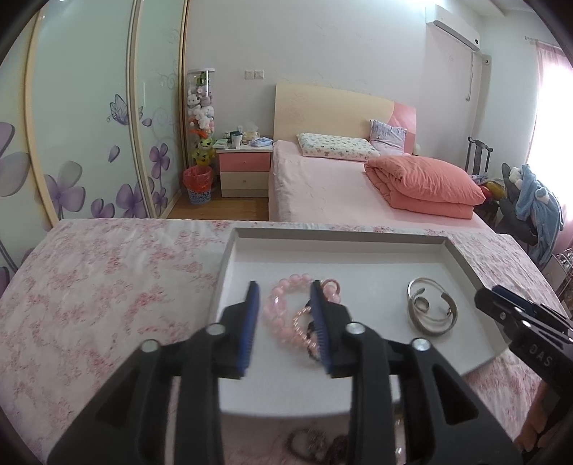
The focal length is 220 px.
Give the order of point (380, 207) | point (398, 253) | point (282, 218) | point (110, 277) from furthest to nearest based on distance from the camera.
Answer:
point (380, 207)
point (282, 218)
point (398, 253)
point (110, 277)

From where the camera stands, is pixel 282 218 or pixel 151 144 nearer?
pixel 282 218

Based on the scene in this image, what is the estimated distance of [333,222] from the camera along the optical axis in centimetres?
93.3

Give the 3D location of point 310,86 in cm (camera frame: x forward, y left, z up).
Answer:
(166.7, -21.5, 131.1)

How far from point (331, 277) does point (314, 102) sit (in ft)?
6.378

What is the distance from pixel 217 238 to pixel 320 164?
4.387ft

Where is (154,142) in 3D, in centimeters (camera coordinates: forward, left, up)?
(132.1, 96.4, 66.3)

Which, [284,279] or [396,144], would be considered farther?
[396,144]

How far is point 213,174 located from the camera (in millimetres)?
1929

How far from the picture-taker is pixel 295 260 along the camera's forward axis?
0.888ft

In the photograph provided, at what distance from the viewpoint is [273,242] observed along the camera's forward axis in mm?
275

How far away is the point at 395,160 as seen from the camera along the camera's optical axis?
111.6 centimetres

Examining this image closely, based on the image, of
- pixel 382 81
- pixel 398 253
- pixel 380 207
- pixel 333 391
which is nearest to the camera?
pixel 333 391

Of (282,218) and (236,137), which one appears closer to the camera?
(282,218)

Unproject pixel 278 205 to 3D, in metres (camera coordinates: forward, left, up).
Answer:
(1.112, 0.042, 0.138)

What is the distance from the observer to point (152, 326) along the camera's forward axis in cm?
17.8

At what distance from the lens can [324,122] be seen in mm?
1850

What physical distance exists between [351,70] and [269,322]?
224.7cm

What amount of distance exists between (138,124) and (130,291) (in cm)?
132.7

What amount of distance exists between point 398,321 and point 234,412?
0.601 feet

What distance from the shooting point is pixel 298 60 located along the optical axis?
1.558 m

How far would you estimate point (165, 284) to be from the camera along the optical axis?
0.737ft

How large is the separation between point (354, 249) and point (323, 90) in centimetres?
194.1
